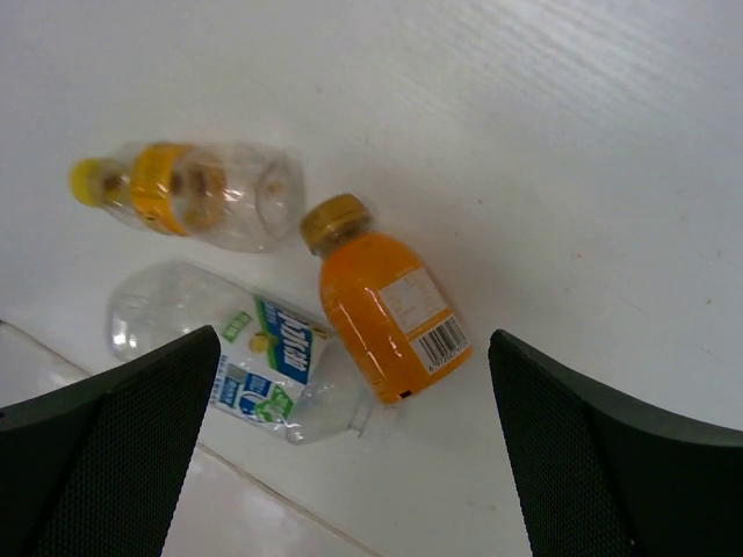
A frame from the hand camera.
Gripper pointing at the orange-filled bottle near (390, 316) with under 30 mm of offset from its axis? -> no
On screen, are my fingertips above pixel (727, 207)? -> no
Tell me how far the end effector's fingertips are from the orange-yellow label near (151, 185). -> 170 mm
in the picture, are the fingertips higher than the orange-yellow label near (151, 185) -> no
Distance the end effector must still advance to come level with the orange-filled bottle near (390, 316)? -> 55 mm
